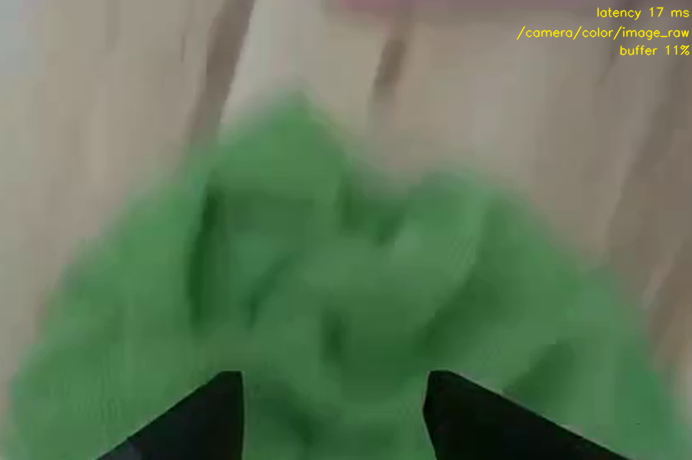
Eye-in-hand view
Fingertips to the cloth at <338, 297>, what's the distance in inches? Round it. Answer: About 3in.
